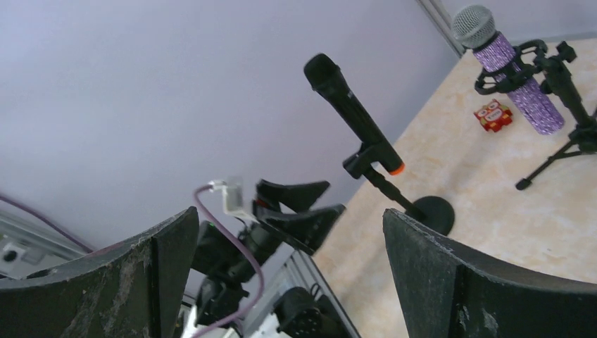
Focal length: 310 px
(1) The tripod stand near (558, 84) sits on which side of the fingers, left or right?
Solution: right
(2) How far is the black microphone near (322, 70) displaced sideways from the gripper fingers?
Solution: 3.8 centimeters to the right
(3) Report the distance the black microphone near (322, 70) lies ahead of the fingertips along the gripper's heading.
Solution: 30.3 centimeters
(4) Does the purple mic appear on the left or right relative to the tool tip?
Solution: right
